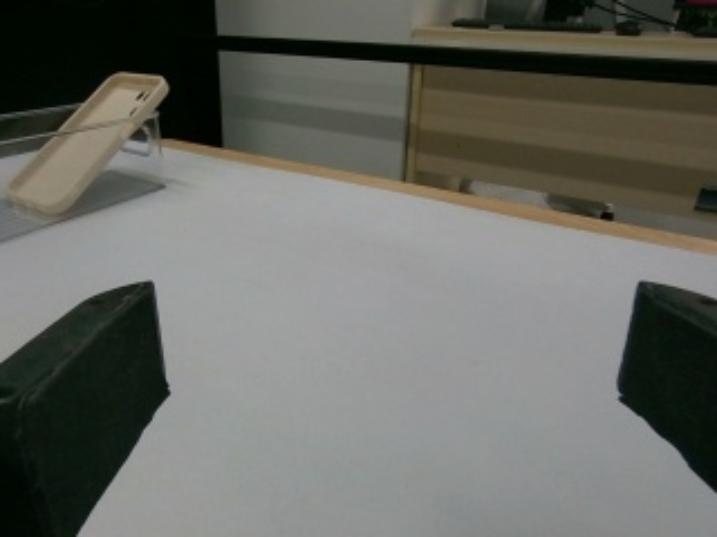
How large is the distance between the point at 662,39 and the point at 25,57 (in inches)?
57.26

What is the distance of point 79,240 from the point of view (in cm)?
37.4

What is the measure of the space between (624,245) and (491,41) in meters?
1.15

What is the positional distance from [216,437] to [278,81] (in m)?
1.66

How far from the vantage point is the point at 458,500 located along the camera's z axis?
0.18 metres

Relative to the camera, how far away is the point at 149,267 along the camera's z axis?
339 mm

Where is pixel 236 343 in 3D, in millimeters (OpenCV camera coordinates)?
(-67, 41, 264)

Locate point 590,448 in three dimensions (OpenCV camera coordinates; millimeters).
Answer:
(98, 76, 207)

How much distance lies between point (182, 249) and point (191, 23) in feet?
4.25

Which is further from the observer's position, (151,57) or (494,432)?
(151,57)

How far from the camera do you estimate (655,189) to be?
1325 mm

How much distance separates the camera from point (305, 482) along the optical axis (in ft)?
0.61

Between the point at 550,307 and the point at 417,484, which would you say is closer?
the point at 417,484

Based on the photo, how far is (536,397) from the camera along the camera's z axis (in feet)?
0.77

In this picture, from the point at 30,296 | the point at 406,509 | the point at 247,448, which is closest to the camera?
the point at 406,509

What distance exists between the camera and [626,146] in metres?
1.31

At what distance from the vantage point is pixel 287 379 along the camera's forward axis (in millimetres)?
240

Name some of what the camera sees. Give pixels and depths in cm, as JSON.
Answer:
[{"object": "phone case", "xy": [84, 139], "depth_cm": 40.4}]
